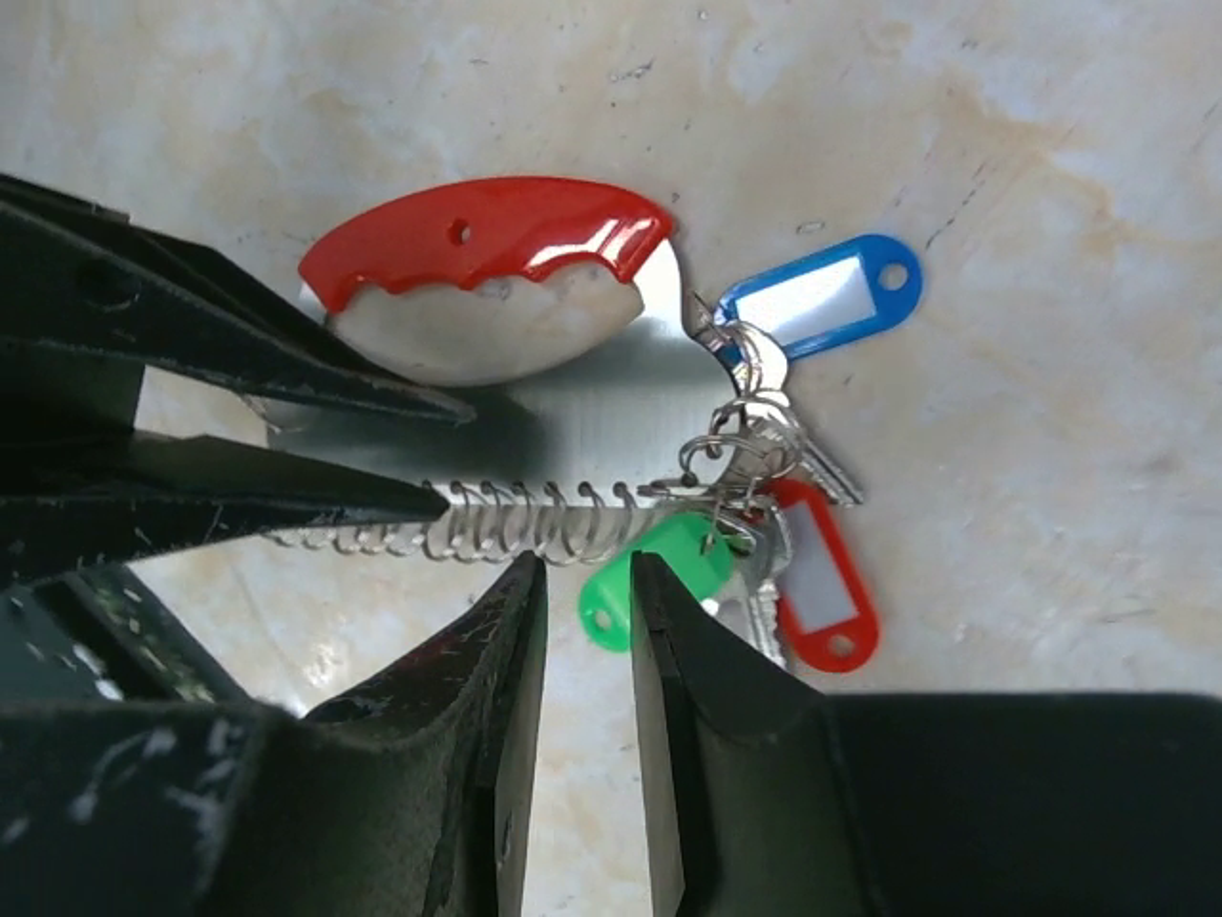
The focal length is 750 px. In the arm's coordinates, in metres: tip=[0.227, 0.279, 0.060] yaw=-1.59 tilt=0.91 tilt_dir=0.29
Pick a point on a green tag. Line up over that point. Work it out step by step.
Green tag: pixel (701, 564)
Going straight down, the gripper lands at: (656, 541)
Error right in the picture ~ 0.013 m
Error up in the picture ~ -0.005 m
Picture right, in the arm's axes = (cos(yaw), sin(yaw)) = (cos(-1.59), sin(-1.59)) = (-0.019, -1.000)
Picture up, in the arm's axes = (-sin(yaw), cos(yaw)) = (1.000, -0.019)
Move = error right * picture right + error up * picture up = 0.013 * (-0.019, -1.000) + (-0.005) * (1.000, -0.019) = (-0.005, -0.013) m
Target = tip + move = (0.227, 0.279) + (-0.005, -0.013) = (0.222, 0.266) m
Distance to move = sqrt((-0.005)**2 + (-0.013)**2) = 0.014 m
Already lined up (within 0.02 m)? 0.014 < 0.02, so yes
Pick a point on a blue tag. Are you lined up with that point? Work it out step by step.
Blue tag: pixel (850, 291)
Going straight down, the gripper lands at: (656, 541)
Error right in the picture ~ 0.047 m
Error up in the picture ~ 0.060 m
Picture right, in the arm's axes = (cos(yaw), sin(yaw)) = (cos(-1.59), sin(-1.59)) = (-0.019, -1.000)
Picture up, in the arm's axes = (-sin(yaw), cos(yaw)) = (1.000, -0.019)
Move = error right * picture right + error up * picture up = 0.047 * (-0.019, -1.000) + 0.060 * (1.000, -0.019) = (0.059, -0.048) m
Target = tip + move = (0.227, 0.279) + (0.059, -0.048) = (0.286, 0.231) m
Distance to move = sqrt(0.059**2 + (-0.048)**2) = 0.076 m
Lined up (within 0.02 m)? 0.076 >= 0.02, so no
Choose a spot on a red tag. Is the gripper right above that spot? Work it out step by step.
Red tag: pixel (825, 610)
Going straight down, the gripper lands at: (656, 541)
Error right in the picture ~ 0.041 m
Error up in the picture ~ -0.015 m
Picture right, in the arm's axes = (cos(yaw), sin(yaw)) = (cos(-1.59), sin(-1.59)) = (-0.019, -1.000)
Picture up, in the arm's axes = (-sin(yaw), cos(yaw)) = (1.000, -0.019)
Move = error right * picture right + error up * picture up = 0.041 * (-0.019, -1.000) + (-0.015) * (1.000, -0.019) = (-0.016, -0.041) m
Target = tip + move = (0.227, 0.279) + (-0.016, -0.041) = (0.211, 0.238) m
Distance to move = sqrt((-0.016)**2 + (-0.041)**2) = 0.044 m
Lined up (within 0.02 m)? 0.044 >= 0.02, so no
